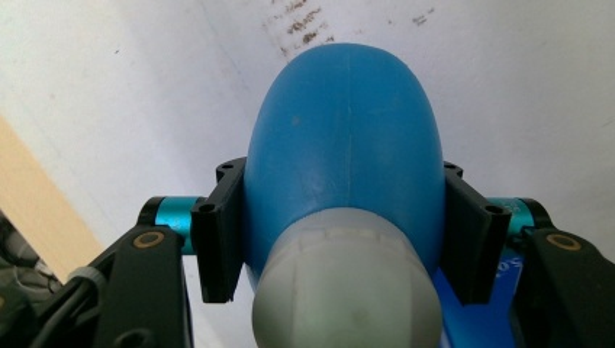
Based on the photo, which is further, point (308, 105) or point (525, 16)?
point (525, 16)

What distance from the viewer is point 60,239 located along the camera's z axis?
1.020 feet

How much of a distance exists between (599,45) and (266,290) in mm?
293

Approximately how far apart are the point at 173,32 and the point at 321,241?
23.5 cm

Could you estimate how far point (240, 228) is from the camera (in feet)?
0.301

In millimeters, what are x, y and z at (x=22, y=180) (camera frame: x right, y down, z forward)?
(-262, 6, 287)

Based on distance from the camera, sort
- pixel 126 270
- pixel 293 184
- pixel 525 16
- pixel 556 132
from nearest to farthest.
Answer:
pixel 126 270 < pixel 293 184 < pixel 525 16 < pixel 556 132

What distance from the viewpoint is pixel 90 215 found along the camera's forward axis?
0.291 metres

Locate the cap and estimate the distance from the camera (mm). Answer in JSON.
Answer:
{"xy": [348, 289], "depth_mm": 56}

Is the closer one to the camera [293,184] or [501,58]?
[293,184]

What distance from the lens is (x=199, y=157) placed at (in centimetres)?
26.6

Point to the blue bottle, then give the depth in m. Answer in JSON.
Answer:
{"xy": [345, 152], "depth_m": 0.081}

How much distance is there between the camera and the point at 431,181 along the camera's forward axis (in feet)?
0.285

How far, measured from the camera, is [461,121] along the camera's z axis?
244 millimetres

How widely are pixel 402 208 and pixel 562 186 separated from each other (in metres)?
0.253

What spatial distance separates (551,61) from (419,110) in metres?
0.210

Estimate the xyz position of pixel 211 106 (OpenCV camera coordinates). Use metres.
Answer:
(-0.077, -0.054, 0.252)

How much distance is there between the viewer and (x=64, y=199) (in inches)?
11.43

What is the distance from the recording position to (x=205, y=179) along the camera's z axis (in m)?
0.272
